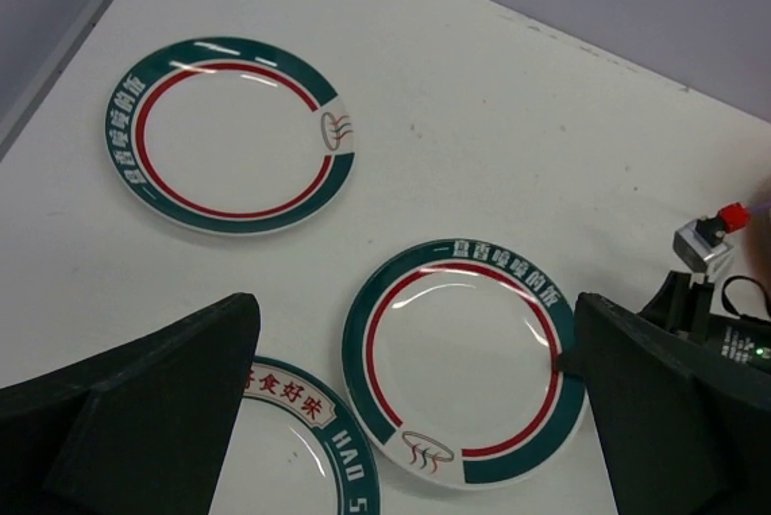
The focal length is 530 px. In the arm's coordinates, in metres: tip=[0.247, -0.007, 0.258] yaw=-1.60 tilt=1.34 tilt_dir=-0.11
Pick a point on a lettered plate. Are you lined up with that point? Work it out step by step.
Lettered plate: pixel (295, 499)
Where the gripper would land if lowered straight down: (310, 421)
Gap right in the image ≈ -0.006 m
Gap up in the image ≈ -0.051 m
Image right, in the arm's axes = (cos(yaw), sin(yaw)) = (cos(-1.60), sin(-1.60)) = (-0.029, -1.000)
Image up, in the arm's axes = (-sin(yaw), cos(yaw)) = (1.000, -0.029)
Move = gap right × image right + gap up × image up = -0.006 × (-0.029, -1.000) + (-0.051) × (1.000, -0.029) = (-0.051, 0.007) m
Goal = tip + move = (0.247, -0.007) + (-0.051, 0.007) = (0.196, 0.000) m
Distance to move = √((-0.051)² + 0.007²) = 0.051 m
Lined up (within 0.02 m)? 0.051 ≥ 0.02, so no
